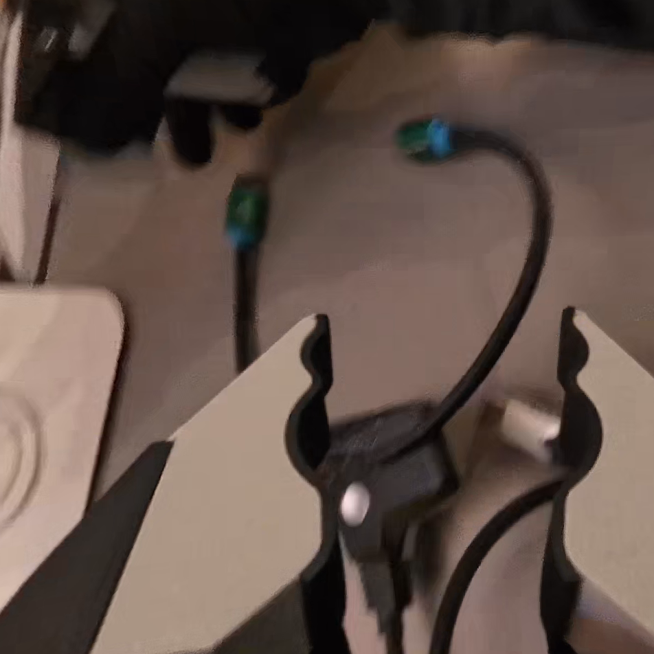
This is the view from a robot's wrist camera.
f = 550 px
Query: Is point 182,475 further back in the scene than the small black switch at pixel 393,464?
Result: No
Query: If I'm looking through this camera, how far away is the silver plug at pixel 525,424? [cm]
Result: 21.7 centimeters
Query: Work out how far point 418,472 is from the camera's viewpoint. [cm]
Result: 20.8 centimeters
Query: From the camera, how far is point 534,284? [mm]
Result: 221 millimeters
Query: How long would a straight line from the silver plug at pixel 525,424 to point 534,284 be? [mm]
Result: 59 millimeters
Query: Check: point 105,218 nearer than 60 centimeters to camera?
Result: Yes
